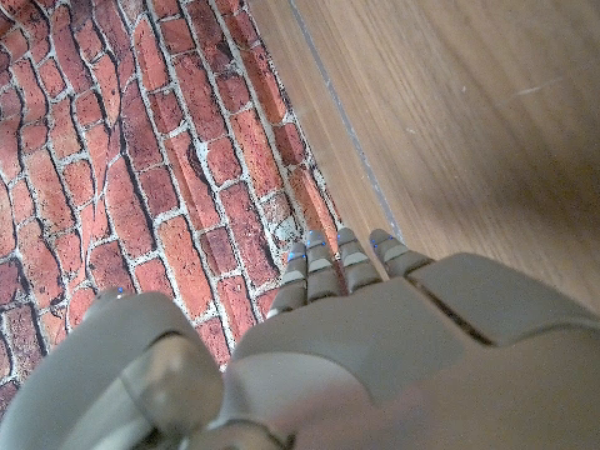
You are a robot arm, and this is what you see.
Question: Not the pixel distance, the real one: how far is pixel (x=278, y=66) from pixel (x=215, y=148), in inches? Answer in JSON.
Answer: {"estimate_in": 7.6}

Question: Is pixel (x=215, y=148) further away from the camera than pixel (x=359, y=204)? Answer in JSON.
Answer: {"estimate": true}

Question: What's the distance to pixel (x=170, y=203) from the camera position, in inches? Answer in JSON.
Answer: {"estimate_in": 20.8}

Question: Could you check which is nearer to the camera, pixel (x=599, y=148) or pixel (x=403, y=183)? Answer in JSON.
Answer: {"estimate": "pixel (x=599, y=148)"}

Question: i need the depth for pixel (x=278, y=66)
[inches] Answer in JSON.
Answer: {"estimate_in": 22.0}

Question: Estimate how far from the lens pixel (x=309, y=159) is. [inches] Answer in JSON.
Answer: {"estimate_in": 22.4}

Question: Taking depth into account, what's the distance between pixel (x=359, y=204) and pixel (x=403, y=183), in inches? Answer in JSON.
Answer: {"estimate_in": 5.9}

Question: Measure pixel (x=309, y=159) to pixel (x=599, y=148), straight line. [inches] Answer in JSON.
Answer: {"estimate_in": 19.5}

